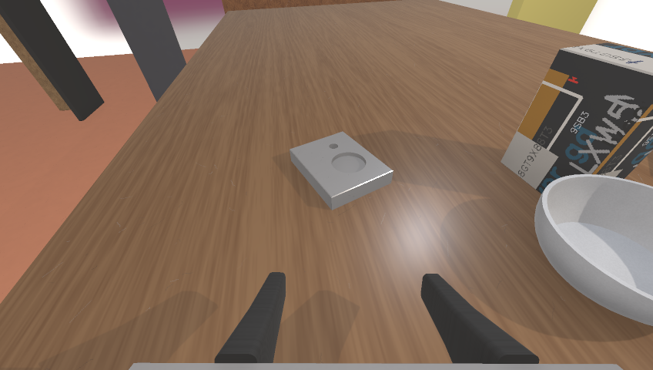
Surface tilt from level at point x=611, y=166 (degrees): 90
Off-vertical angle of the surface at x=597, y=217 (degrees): 38
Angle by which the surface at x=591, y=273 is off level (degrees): 84
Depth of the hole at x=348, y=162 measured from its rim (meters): 0.004
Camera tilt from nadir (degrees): 48
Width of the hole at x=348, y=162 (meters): 0.027
